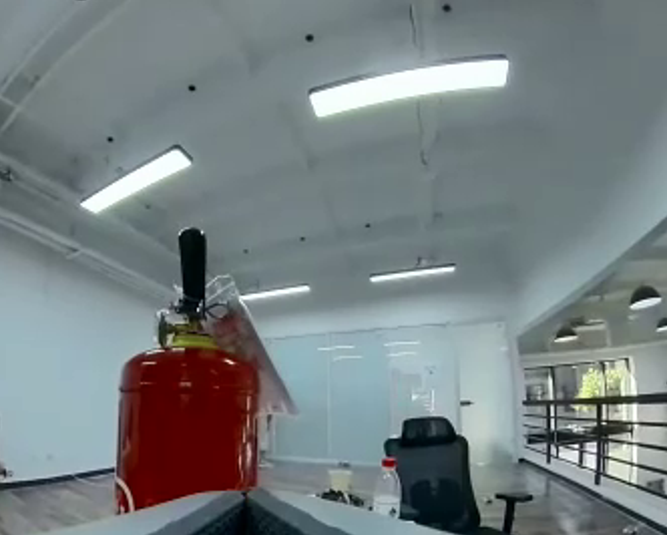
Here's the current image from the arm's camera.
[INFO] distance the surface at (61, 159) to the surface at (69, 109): 0.7 m
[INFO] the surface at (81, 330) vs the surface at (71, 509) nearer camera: The surface at (71, 509)
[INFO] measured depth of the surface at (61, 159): 2.5 m
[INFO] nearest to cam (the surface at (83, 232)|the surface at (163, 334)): The surface at (163, 334)
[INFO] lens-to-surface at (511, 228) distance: 4.6 m
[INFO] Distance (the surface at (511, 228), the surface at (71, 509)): 6.4 m
